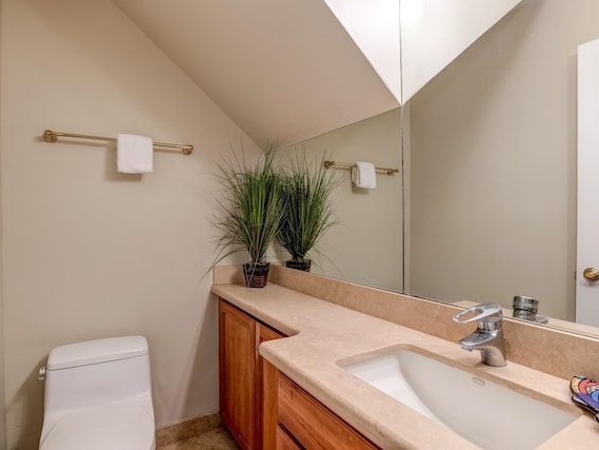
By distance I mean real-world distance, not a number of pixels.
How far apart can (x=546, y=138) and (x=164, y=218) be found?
1750mm

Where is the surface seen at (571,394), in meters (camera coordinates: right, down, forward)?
(0.60, 0.38, 0.77)

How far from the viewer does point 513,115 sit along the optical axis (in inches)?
42.6

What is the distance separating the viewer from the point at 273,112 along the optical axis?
1834 millimetres

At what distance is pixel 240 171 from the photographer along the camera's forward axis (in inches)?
83.3

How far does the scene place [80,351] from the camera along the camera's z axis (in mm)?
1516

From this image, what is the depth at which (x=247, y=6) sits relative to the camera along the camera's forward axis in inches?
51.9

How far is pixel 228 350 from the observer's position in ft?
6.00

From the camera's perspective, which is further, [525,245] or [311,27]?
[311,27]

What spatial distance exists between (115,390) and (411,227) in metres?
1.53

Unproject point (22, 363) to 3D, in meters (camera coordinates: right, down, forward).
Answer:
(-1.33, 0.66, 1.56)

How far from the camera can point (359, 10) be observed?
1.23 m

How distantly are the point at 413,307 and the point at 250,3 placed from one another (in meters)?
1.32

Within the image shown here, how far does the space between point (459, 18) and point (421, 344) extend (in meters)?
1.19

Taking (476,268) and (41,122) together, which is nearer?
(476,268)

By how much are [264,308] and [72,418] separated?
92 centimetres

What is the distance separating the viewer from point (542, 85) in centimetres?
101

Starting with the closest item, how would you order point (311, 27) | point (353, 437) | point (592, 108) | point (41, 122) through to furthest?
1. point (353, 437)
2. point (592, 108)
3. point (311, 27)
4. point (41, 122)

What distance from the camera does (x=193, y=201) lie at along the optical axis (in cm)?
197

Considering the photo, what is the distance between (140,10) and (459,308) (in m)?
2.01

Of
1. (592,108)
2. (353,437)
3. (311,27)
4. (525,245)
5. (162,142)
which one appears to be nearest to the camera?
(353,437)

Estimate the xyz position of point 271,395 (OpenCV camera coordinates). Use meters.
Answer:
(-0.10, 0.59, 1.15)
